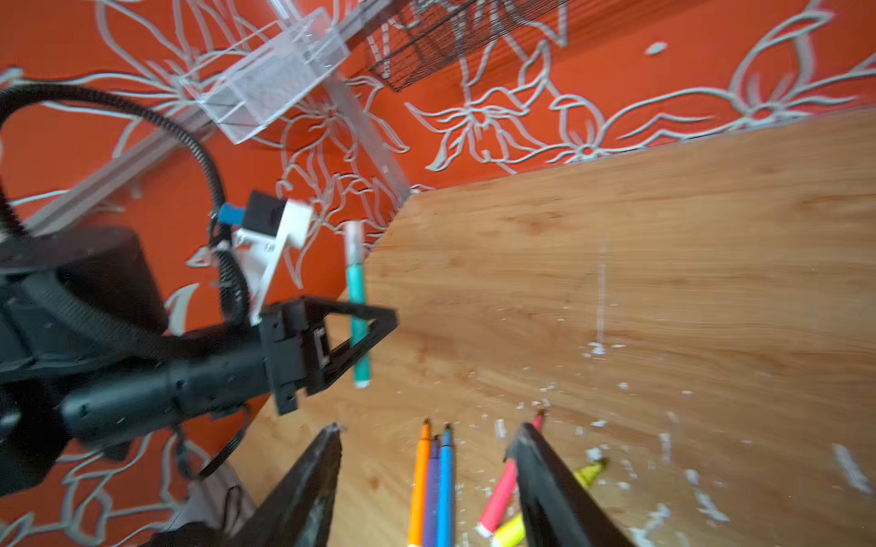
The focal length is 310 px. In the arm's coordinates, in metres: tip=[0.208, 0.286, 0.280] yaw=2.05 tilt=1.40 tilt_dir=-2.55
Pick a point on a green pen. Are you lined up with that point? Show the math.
Green pen: pixel (356, 293)
Where the gripper would land if lowered vertically: below the image
Gap right in the image ≈ -0.096 m
Gap up in the image ≈ 0.152 m
Image right, in the arm's axes = (cos(yaw), sin(yaw)) = (cos(2.05), sin(2.05)) = (-0.461, 0.887)
Image up, in the arm's axes = (-sin(yaw), cos(yaw)) = (-0.887, -0.461)
Move = gap right · image right + gap up · image up = -0.096 · (-0.461, 0.887) + 0.152 · (-0.887, -0.461) = (-0.091, -0.155) m
New position = tip + move = (0.208, 0.286) + (-0.091, -0.155) = (0.117, 0.131) m
Distance to move = √((-0.091)² + (-0.155)²) = 0.180 m
Lined up (within 0.02 m)? 0.180 ≥ 0.02, so no
